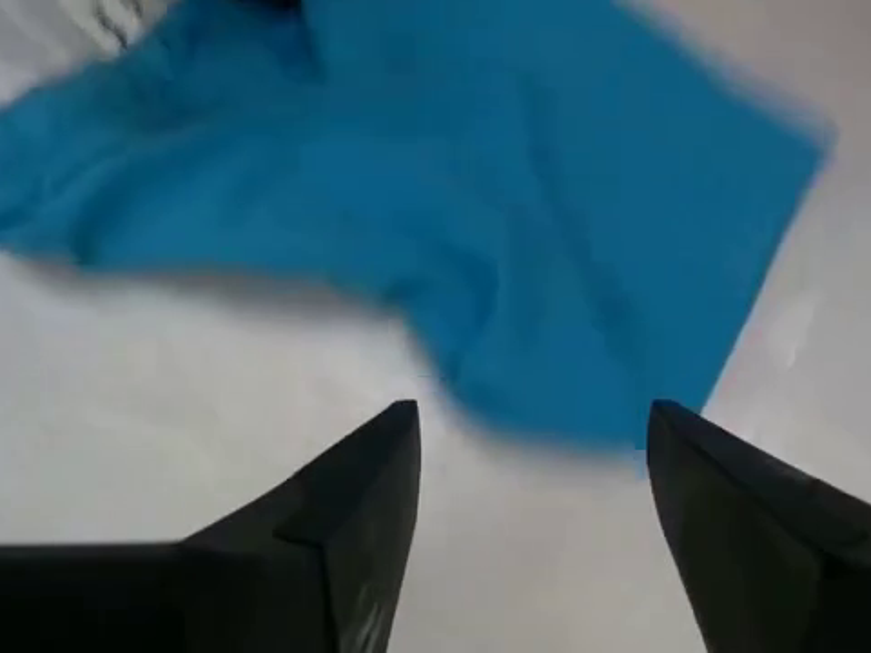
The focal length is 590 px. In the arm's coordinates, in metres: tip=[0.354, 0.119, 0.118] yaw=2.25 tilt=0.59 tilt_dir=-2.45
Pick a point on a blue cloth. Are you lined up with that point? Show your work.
Blue cloth: pixel (481, 160)
Spot straight below the gripper: (509, 448)
Error right in the image ≈ -0.010 m
Error up in the image ≈ 0.118 m
Image right, in the arm's axes = (cos(yaw), sin(yaw)) = (cos(2.25), sin(2.25)) = (-0.628, 0.778)
Image up, in the arm's axes = (-sin(yaw), cos(yaw)) = (-0.778, -0.628)
Move = error right × image right + error up × image up = -0.010 × (-0.628, 0.778) + 0.118 × (-0.778, -0.628) = (-0.086, -0.082) m
New position = tip + move = (0.354, 0.119) + (-0.086, -0.082) = (0.268, 0.037) m
Distance to move = √((-0.086)² + (-0.082)²) = 0.119 m
Lined up (within 0.02 m)? 0.119 ≥ 0.02, so no
